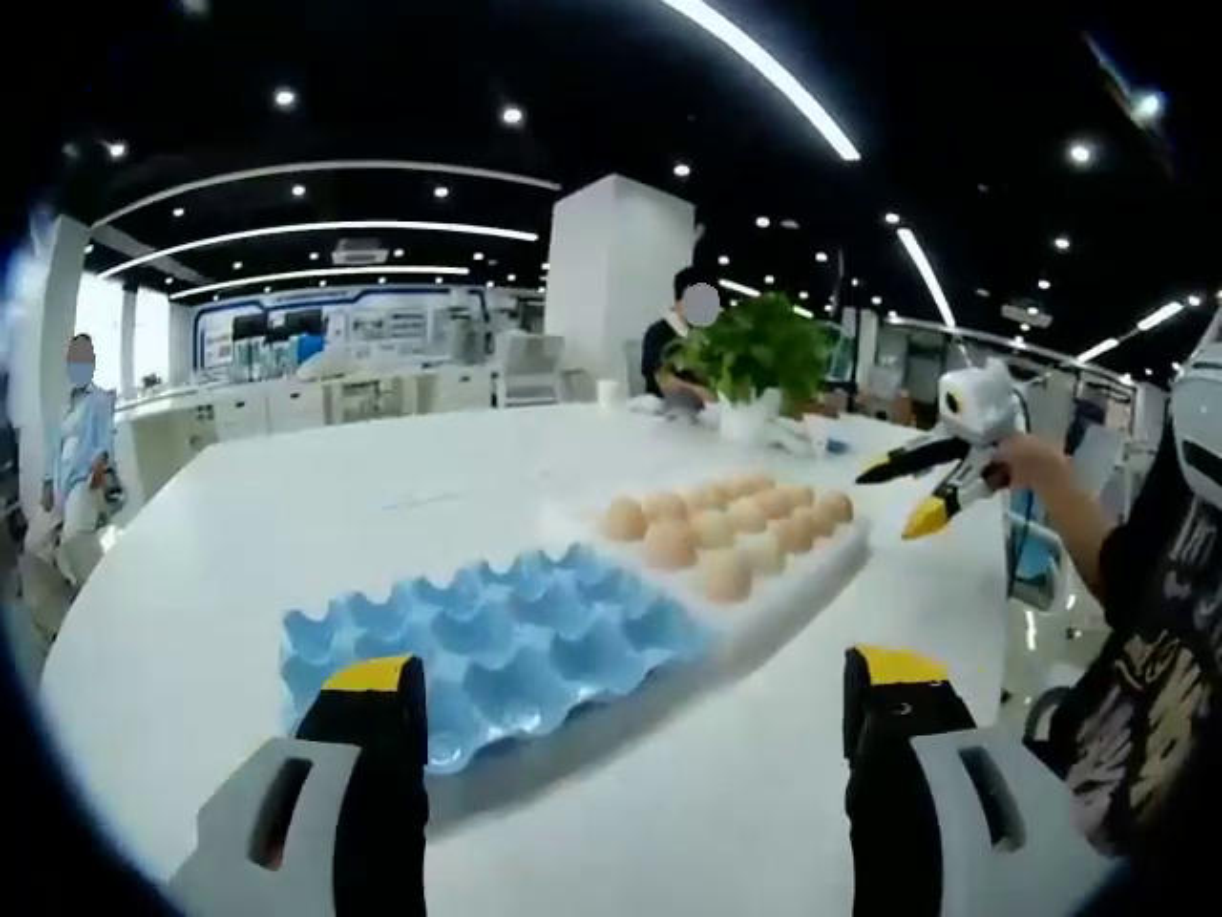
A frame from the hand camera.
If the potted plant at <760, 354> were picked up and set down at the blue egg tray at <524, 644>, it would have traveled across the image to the left.
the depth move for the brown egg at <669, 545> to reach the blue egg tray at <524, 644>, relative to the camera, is closer
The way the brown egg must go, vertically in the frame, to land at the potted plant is up.
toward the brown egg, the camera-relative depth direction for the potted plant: closer
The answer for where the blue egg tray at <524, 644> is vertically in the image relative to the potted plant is down.
